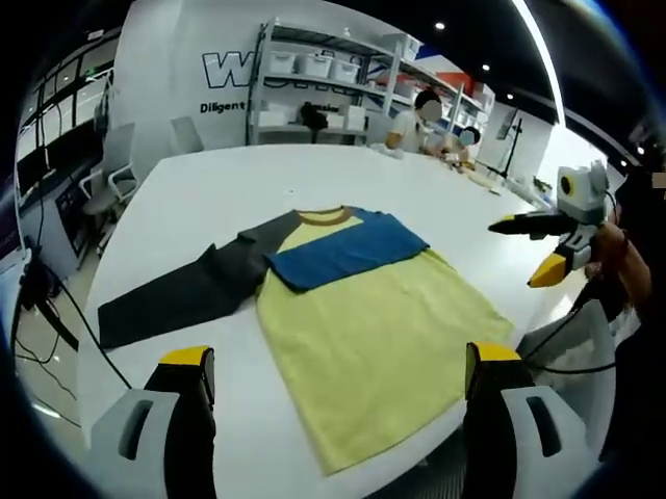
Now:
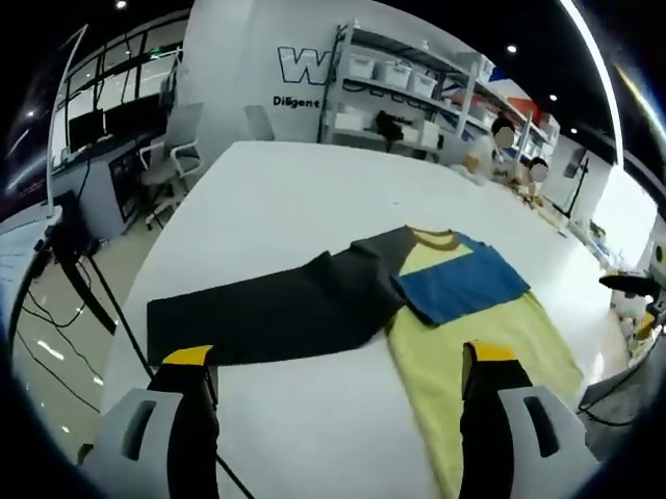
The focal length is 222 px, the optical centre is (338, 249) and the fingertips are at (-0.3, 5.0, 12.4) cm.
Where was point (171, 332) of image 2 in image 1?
[115, 325]
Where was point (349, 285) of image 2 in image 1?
[229, 267]
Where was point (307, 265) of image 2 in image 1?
[199, 258]
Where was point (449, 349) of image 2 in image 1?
[318, 311]
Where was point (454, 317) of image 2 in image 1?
[326, 282]
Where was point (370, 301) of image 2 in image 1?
[241, 278]
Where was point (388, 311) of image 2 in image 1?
[252, 282]
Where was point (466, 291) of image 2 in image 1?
[346, 258]
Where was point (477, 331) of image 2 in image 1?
[356, 293]
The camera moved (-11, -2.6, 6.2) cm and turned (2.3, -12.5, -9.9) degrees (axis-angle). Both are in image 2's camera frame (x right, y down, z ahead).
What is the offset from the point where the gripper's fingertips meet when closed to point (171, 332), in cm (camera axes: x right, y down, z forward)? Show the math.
Match in image 1: (115, 325)
Lens distortion: too large to triangulate
Depth by eye ≈ 16.9 cm
Right of the camera ≈ -17.3 cm
Down from the camera ≈ 8.6 cm
Offset = (right, down, depth) - fingertips = (-17.3, 8.6, 16.9) - (-0.3, 5.0, 12.4) = (-17.0, 3.6, 4.5) cm
Between the fingers? no
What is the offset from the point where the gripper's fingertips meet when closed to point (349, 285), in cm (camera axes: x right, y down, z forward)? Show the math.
Match in image 1: (229, 267)
Lens distortion: too large to triangulate
Depth by eye ≈ 26.5 cm
Right of the camera = (x - centre x) · depth / focal length = (349 - 338) · 26.5 / 222 = 1.3 cm
Down from the camera = (y - centre y) · depth / focal length = (285 - 249) · 26.5 / 222 = 4.3 cm
Offset = (right, down, depth) - fingertips = (1.3, 4.3, 26.5) - (-0.3, 5.0, 12.4) = (1.6, -0.7, 14.1) cm
Between the fingers? no
